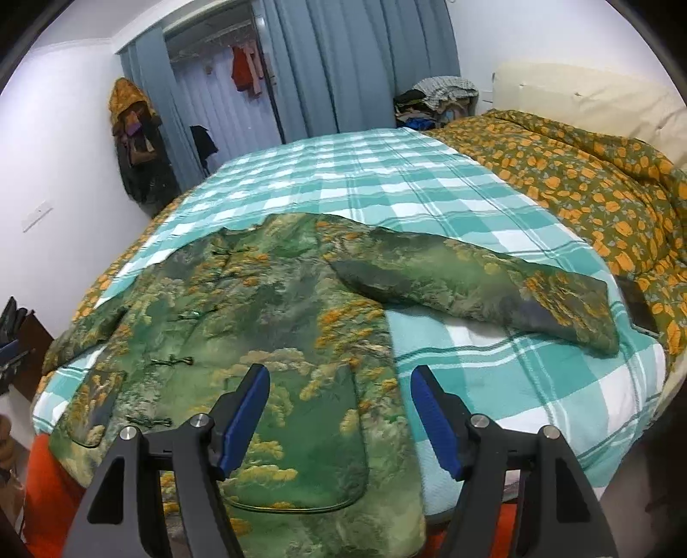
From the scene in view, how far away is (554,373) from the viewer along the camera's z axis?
0.21 m

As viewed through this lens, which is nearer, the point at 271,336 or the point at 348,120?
the point at 271,336

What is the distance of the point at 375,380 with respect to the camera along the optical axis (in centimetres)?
23.3

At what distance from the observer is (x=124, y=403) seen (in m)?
0.24

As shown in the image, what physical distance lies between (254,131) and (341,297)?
3.81 metres

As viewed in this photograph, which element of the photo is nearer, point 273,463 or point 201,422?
point 201,422

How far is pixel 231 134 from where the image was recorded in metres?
3.07

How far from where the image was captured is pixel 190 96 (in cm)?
258.3

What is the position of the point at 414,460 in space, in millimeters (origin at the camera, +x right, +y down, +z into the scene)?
(59, 127, 173)

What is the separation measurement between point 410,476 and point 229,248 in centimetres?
50.1

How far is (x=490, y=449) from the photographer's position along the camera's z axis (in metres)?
0.06

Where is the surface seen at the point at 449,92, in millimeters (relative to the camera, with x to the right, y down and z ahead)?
(926, -1716, 1574)

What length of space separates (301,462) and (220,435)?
14.6 centimetres

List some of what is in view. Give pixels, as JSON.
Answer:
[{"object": "yellow-flowered green quilt", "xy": [580, 189]}]

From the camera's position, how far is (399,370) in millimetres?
257

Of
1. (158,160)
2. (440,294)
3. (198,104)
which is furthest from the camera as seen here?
(198,104)

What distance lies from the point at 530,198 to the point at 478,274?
1.446 feet

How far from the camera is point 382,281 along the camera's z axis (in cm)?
32.9
